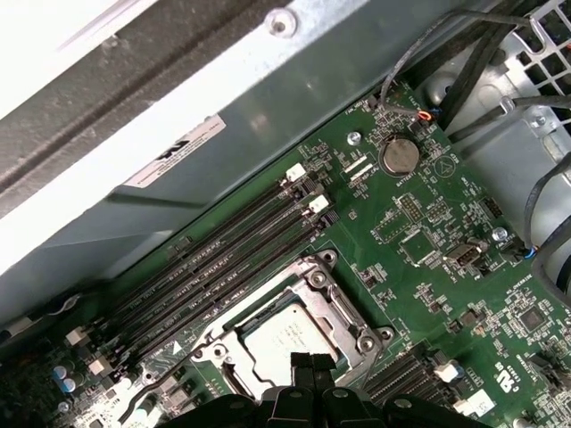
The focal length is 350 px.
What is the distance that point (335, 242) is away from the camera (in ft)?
0.667

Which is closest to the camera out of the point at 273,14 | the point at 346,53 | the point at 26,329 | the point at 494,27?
the point at 273,14

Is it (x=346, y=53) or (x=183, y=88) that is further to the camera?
(x=346, y=53)

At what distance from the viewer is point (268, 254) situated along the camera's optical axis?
20.2 cm

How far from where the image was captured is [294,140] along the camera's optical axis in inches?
7.76

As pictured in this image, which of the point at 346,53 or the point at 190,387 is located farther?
the point at 190,387

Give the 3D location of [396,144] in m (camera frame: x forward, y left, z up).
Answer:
(0.196, -0.062, 0.042)

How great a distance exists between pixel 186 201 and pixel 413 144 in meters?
0.127

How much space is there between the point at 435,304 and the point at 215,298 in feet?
0.416

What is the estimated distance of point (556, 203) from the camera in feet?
0.709

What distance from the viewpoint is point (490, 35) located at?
0.204m

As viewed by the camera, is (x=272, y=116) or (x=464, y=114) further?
(x=464, y=114)

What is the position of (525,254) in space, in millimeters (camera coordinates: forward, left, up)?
(186, -128, -19)

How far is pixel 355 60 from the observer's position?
13.4cm

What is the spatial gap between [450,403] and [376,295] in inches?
2.80

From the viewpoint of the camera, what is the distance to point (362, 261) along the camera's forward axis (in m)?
0.204

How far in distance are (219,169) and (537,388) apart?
220 mm

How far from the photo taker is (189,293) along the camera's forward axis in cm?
20.1

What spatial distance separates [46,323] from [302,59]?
0.640 feet

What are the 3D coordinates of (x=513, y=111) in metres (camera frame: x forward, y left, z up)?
(0.215, -0.140, 0.066)

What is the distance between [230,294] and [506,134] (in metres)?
0.194

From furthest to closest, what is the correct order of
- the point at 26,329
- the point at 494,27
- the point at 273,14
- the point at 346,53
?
1. the point at 494,27
2. the point at 26,329
3. the point at 346,53
4. the point at 273,14

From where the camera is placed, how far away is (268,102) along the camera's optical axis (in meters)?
0.108
